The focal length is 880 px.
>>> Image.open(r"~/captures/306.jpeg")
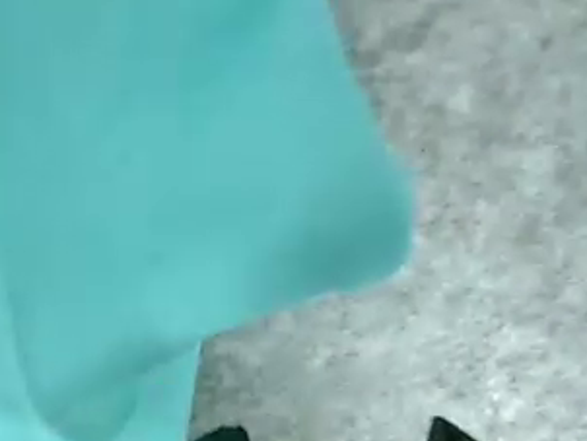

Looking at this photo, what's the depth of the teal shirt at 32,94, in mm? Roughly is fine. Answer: 136
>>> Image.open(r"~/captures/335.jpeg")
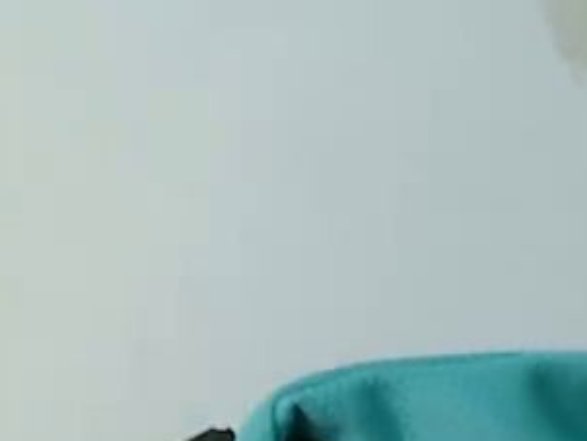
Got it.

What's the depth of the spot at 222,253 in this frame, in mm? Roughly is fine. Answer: 558
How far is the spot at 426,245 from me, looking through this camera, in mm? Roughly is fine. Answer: 559
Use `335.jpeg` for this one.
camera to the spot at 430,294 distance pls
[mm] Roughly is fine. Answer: 563
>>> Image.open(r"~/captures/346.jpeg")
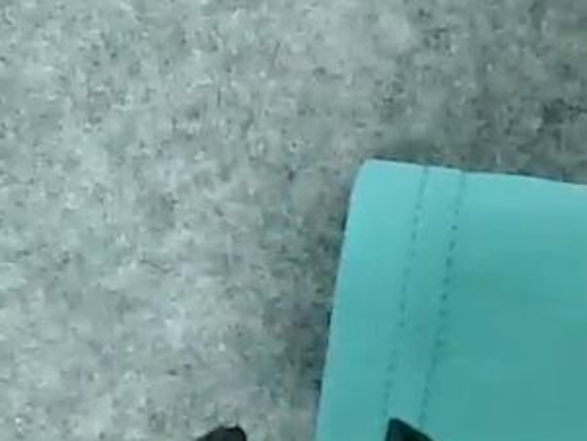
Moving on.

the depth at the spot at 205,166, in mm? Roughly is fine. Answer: 161
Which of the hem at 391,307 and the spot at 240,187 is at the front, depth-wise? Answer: hem at 391,307
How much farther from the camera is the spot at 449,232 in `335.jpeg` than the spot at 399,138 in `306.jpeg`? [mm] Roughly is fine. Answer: 413
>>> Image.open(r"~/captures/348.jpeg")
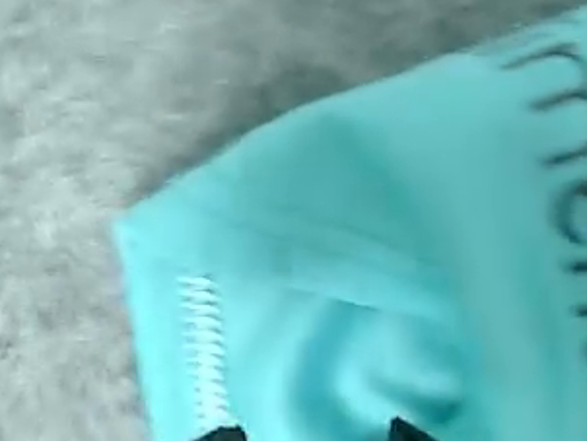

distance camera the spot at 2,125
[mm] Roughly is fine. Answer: 168
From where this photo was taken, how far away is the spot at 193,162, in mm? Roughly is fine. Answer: 167
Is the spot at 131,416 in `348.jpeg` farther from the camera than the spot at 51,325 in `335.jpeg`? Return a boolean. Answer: False
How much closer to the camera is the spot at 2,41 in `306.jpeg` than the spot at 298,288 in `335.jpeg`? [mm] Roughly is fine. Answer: 430
